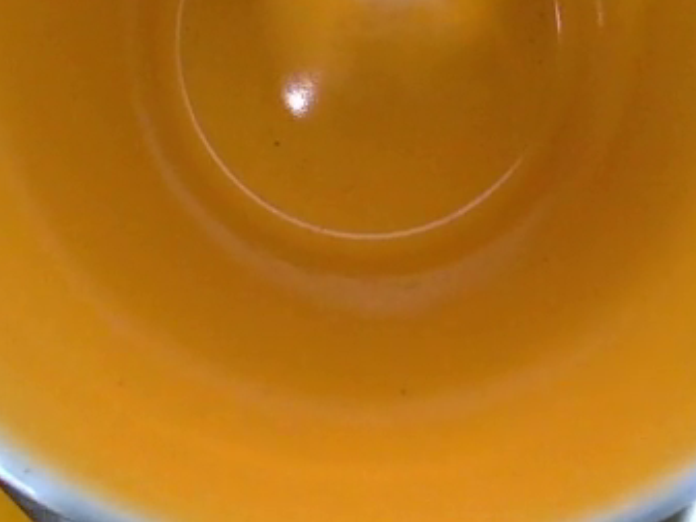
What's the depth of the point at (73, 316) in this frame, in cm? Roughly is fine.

8

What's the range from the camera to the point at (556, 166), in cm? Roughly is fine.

13

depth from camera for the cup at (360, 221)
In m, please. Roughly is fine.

0.14

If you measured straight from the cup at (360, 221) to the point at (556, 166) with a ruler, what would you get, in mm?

32

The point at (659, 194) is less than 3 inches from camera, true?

No.

